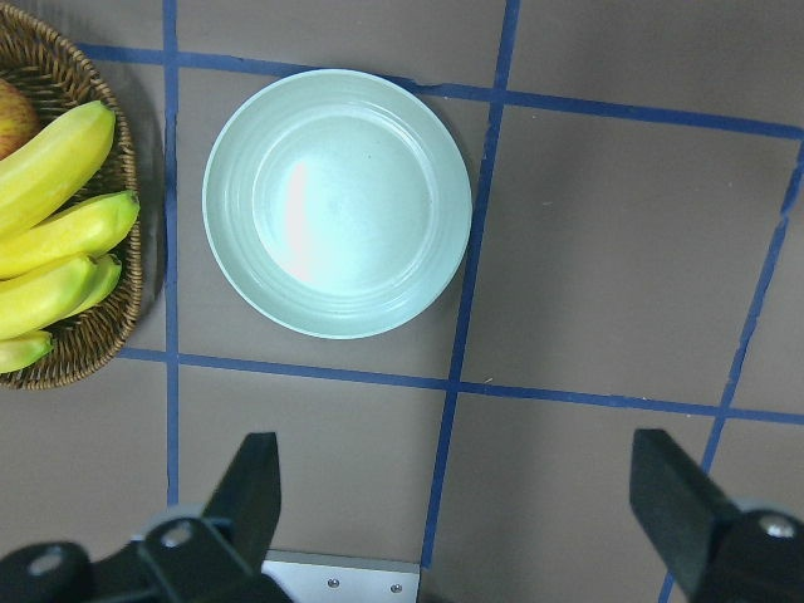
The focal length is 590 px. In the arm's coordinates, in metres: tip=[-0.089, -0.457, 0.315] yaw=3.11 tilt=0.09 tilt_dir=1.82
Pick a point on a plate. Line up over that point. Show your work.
Plate: pixel (339, 195)
Spot straight below the gripper: (425, 235)
Error right in the picture ≈ -0.064 m
Error up in the picture ≈ 0.031 m
Picture right, in the arm's axes = (cos(yaw), sin(yaw)) = (cos(3.11), sin(3.11)) = (-1.000, 0.032)
Picture up, in the arm's axes = (-sin(yaw), cos(yaw)) = (-0.032, -1.000)
Move = error right × picture right + error up × picture up = -0.064 × (-1.000, 0.032) + 0.031 × (-0.032, -1.000) = (0.063, -0.033) m
Goal = tip + move = (-0.089, -0.457) + (0.063, -0.033) = (-0.026, -0.490) m
Length of the move = √(0.063² + (-0.033)²) = 0.071 m
Lined up before moving (within 0.02 m)? 0.071 ≥ 0.02, so no
